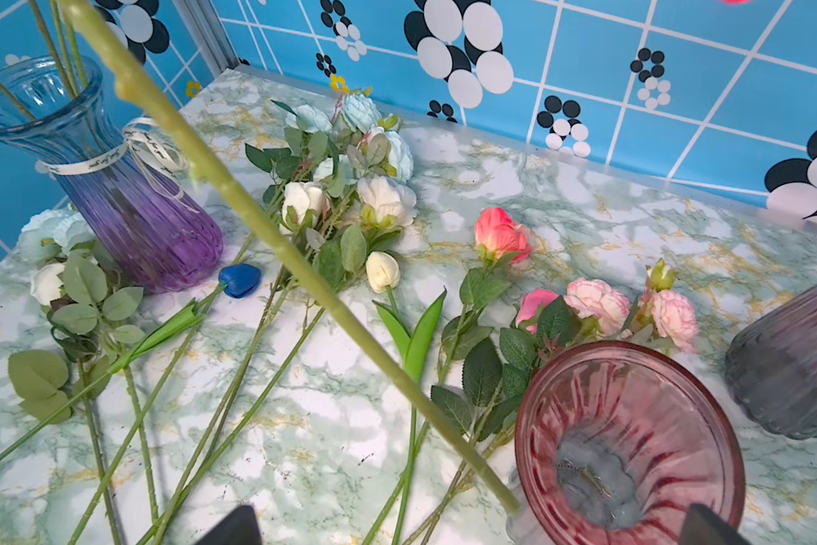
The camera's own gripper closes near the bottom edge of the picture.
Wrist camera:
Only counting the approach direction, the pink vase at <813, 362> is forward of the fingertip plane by 8.3 inches.
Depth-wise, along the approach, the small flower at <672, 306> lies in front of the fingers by 11.5 inches.
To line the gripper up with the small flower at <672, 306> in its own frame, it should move 7.8 inches to the right and 4.3 inches down.
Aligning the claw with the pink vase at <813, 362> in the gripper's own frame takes 10.7 inches to the right and 4.4 inches down.
